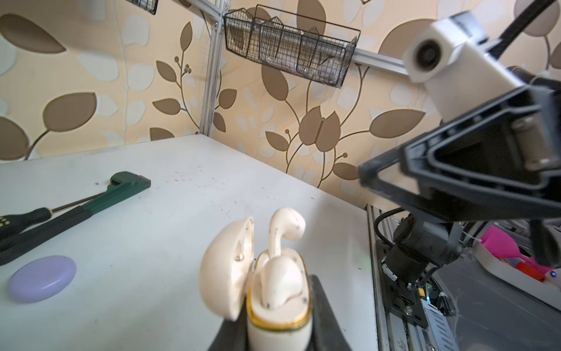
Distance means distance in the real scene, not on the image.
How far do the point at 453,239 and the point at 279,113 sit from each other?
0.61 m

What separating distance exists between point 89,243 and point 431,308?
590mm

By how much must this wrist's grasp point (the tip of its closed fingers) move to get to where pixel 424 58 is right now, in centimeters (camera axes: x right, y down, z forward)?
(11.9, -13.9, 6.5)

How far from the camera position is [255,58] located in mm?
659

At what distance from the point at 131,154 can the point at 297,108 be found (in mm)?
532

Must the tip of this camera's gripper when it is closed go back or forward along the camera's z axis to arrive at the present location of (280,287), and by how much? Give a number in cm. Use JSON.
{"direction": "back", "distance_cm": 3.1}

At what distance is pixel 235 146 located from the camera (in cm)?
85.5

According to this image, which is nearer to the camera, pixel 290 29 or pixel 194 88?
pixel 290 29

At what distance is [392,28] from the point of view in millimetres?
556

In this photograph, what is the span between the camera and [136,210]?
363 millimetres

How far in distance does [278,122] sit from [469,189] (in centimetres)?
69.4

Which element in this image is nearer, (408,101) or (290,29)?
(408,101)

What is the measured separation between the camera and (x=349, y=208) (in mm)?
626

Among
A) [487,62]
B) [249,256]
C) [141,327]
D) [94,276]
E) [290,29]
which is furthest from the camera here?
[290,29]

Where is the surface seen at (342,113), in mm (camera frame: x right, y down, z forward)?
(214, -194, 668)

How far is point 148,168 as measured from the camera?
0.49m

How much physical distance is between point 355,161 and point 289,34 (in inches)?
17.34

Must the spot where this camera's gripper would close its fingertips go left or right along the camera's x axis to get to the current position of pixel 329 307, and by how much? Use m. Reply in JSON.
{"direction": "right", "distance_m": 0.019}

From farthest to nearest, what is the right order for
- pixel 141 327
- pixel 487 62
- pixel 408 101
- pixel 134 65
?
pixel 408 101, pixel 134 65, pixel 141 327, pixel 487 62

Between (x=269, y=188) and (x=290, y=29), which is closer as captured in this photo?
(x=269, y=188)

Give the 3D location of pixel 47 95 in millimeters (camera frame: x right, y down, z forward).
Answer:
(-484, -155, 406)

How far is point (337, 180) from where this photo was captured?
2.401 ft

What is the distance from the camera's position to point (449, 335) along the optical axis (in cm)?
32.7

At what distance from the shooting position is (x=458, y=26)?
0.465 ft

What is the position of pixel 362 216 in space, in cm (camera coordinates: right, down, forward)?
(25.6, 12.1, 60.9)

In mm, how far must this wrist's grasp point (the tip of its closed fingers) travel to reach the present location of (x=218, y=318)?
213

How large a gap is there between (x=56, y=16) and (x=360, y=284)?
29.77 inches
